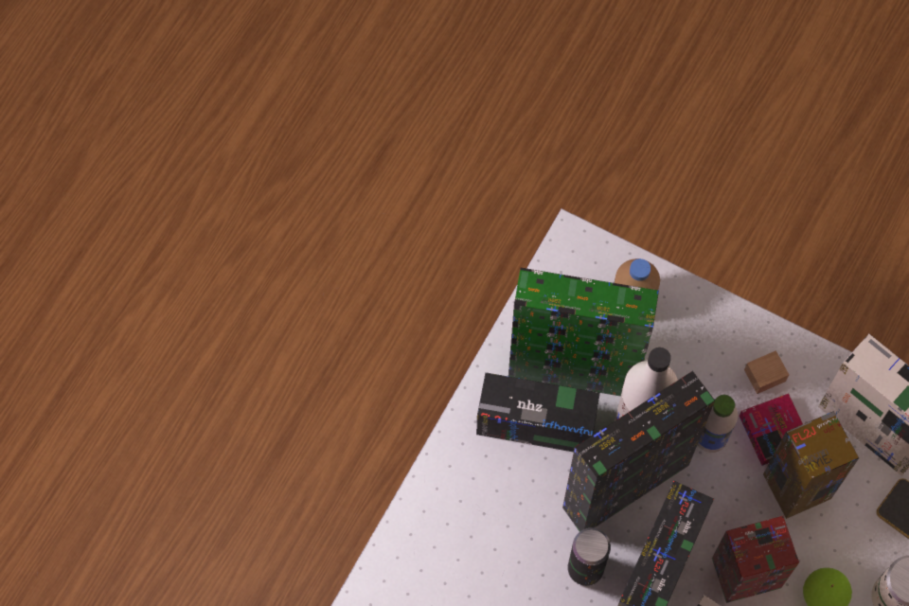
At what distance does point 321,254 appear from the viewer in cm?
384.5

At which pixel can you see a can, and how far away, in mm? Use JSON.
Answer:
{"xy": [589, 556], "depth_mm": 2595}

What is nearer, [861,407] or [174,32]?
[861,407]

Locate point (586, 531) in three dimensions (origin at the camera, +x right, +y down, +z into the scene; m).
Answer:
(0.184, 0.318, 2.608)

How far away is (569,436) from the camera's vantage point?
107.33 inches

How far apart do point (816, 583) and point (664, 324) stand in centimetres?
46.3

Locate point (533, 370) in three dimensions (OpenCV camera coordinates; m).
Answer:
(0.117, 0.101, 2.786)

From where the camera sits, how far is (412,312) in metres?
3.797

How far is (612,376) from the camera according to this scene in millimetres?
2749

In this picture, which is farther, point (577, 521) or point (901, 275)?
point (901, 275)

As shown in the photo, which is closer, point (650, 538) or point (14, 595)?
point (650, 538)

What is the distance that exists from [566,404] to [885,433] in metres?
0.461

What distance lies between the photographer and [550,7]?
159.85 inches

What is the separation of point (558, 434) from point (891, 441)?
482mm

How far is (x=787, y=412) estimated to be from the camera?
2.786 meters

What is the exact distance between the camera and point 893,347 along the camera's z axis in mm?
3770

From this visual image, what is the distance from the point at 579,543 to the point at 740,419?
1.191 feet

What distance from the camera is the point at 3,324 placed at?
12.429ft
